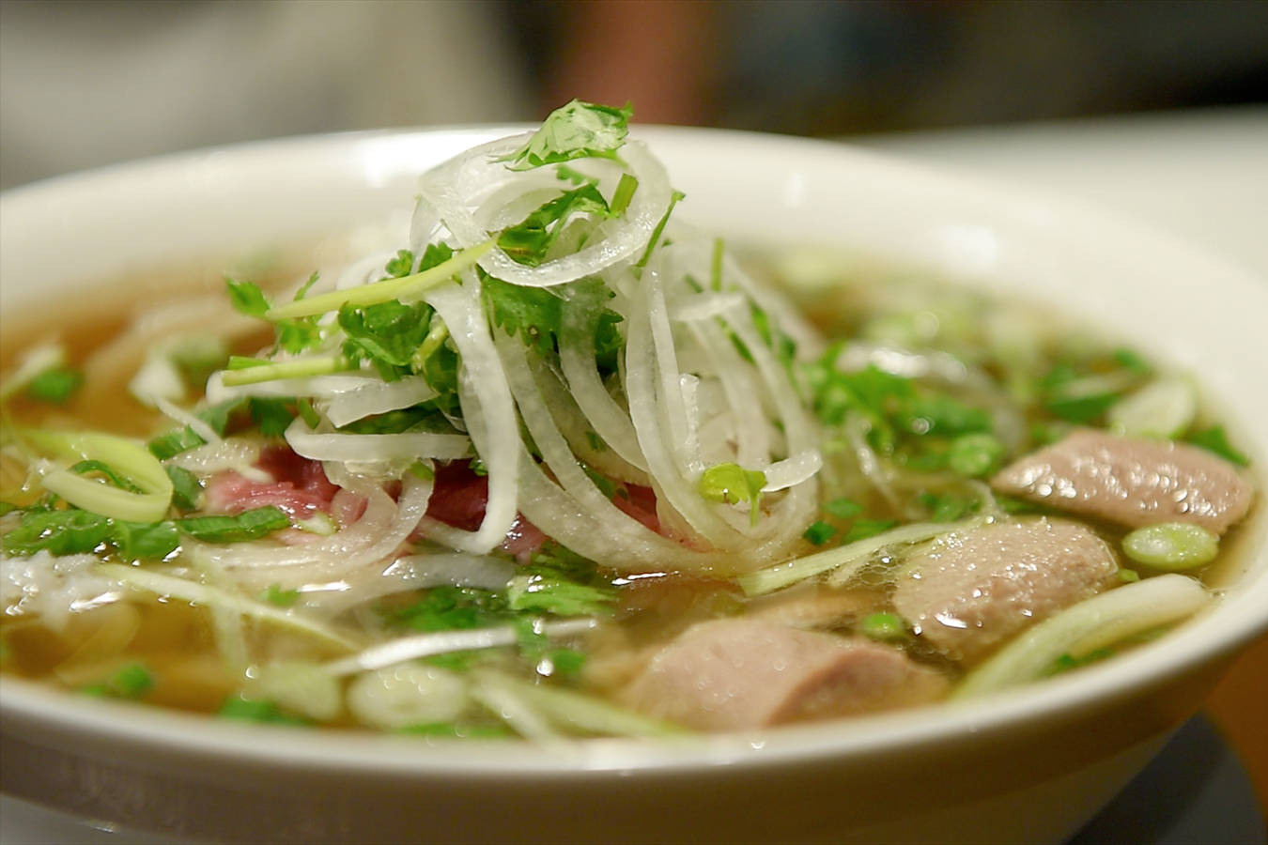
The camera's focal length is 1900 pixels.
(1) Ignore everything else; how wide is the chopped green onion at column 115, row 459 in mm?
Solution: The chopped green onion at column 115, row 459 is approximately 10 mm in width.
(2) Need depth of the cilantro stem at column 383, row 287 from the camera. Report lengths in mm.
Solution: Measured from the camera, the cilantro stem at column 383, row 287 is 243 mm away.
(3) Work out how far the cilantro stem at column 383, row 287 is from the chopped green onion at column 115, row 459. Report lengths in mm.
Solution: Going straight from the cilantro stem at column 383, row 287 to the chopped green onion at column 115, row 459 covers 48 mm.
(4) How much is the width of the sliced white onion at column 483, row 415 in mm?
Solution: To fit around the sliced white onion at column 483, row 415, the fingers should spread 6 mm.
